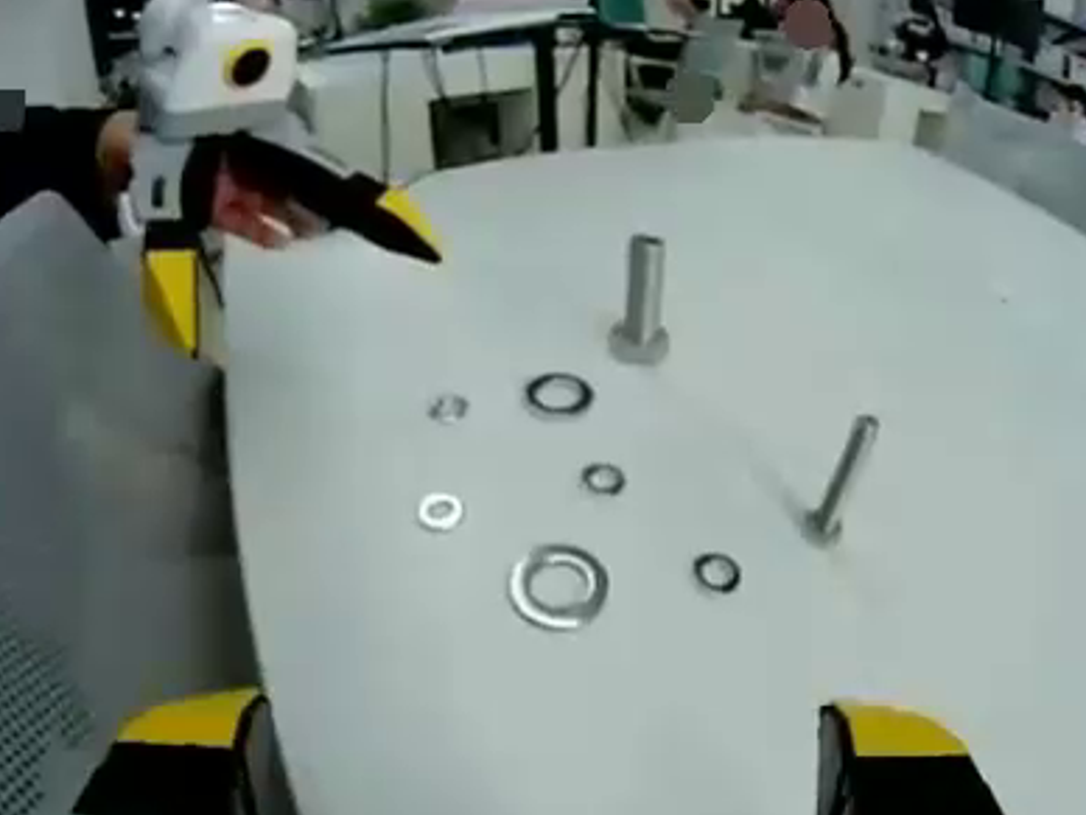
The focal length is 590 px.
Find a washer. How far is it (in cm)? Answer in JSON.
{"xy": [538, 611], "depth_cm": 20.8}
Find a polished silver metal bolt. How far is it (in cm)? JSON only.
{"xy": [639, 337], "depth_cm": 31.1}
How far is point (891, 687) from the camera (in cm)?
17.0
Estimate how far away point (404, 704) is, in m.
0.182
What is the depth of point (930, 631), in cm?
18.3
